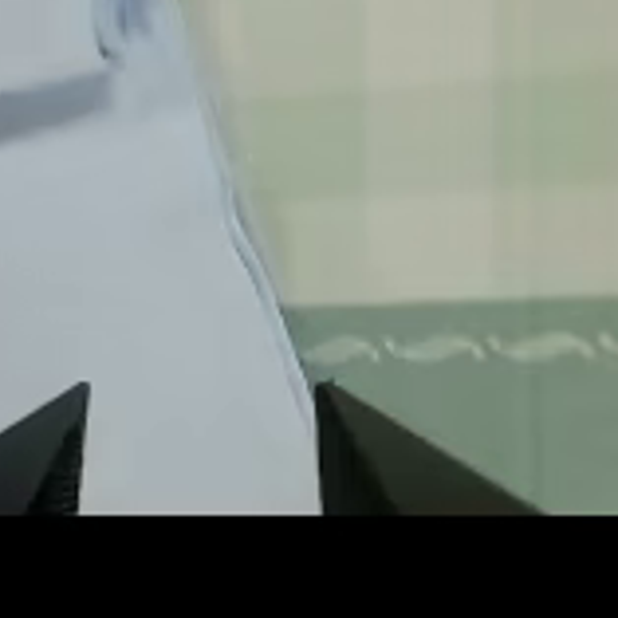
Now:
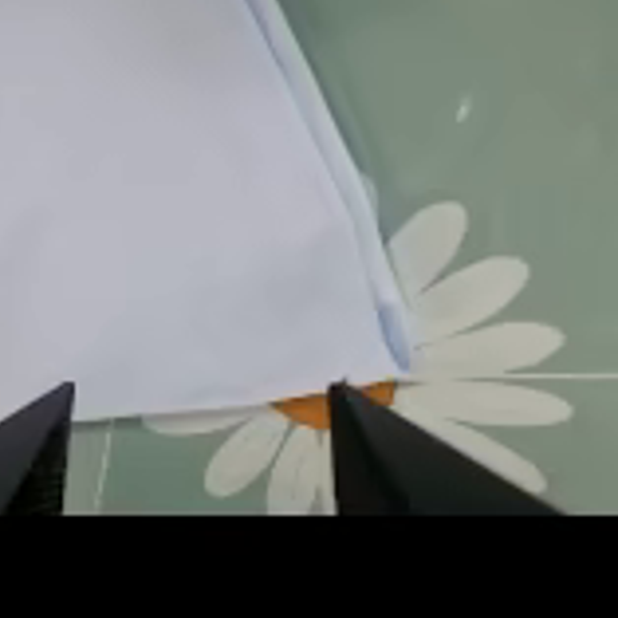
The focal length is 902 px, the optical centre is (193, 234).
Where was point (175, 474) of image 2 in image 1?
out of view
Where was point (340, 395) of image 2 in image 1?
on the gripper
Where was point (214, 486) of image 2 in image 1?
out of view
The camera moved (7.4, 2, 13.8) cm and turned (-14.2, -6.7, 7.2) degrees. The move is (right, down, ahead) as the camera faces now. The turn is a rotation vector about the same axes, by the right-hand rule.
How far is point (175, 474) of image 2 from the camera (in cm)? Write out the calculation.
Same point in image 1: out of view, so can't triangulate
Estimated depth ≈ 30.1 cm
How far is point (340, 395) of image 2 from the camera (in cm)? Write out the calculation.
Same point in image 1: it moves with the camera, so can't triangulate
Estimated depth ≈ 18.8 cm
